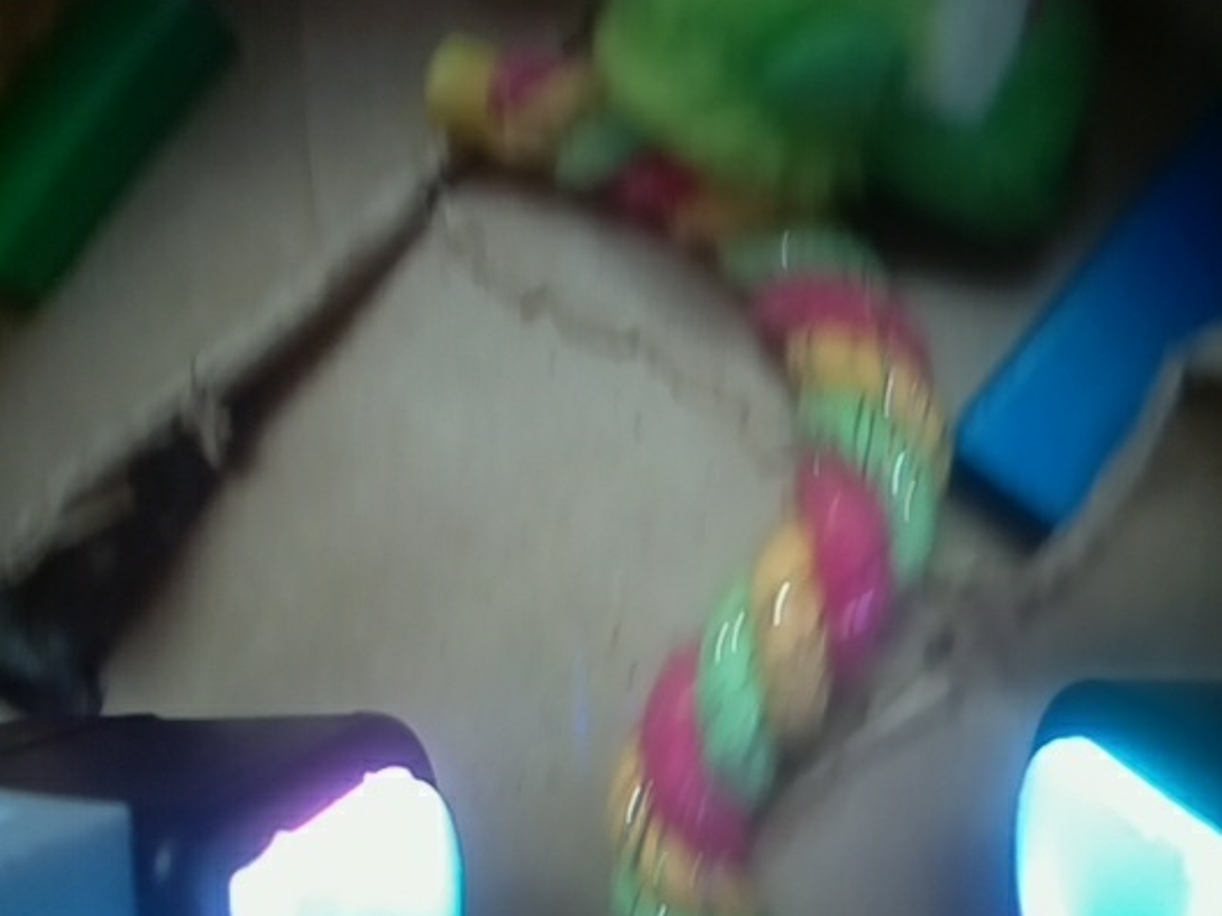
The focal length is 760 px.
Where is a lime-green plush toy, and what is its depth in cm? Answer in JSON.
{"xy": [820, 67], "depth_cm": 7.6}
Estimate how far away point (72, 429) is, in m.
0.117
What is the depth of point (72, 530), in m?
0.092
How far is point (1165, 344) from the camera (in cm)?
9.1
